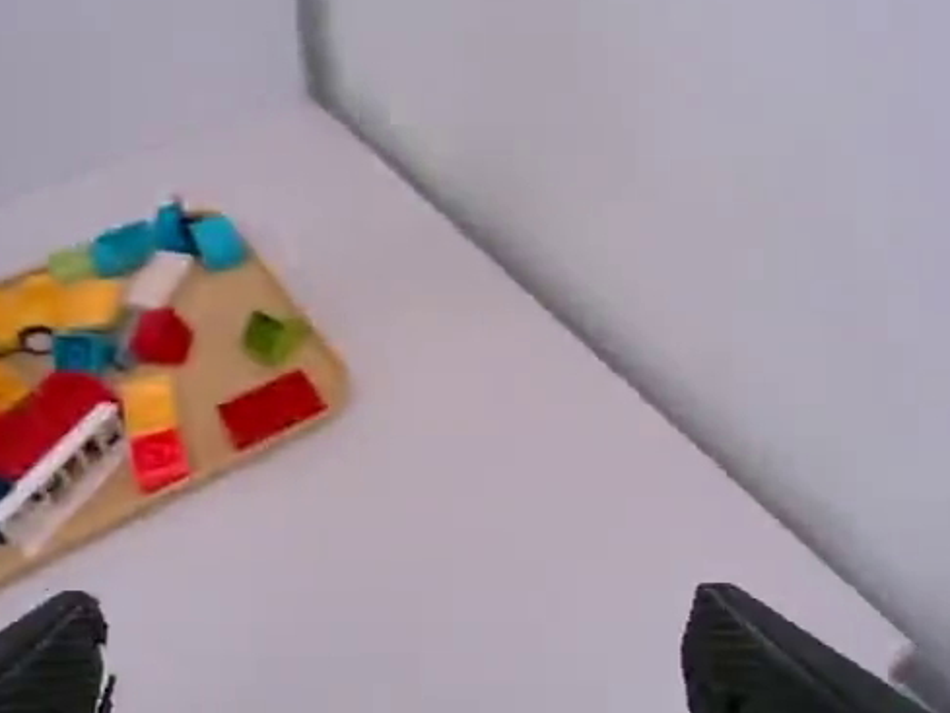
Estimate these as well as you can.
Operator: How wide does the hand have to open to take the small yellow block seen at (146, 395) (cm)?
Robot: approximately 3.4 cm
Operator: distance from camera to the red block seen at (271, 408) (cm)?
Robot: approximately 51.5 cm
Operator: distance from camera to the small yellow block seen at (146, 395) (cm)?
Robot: approximately 52.1 cm
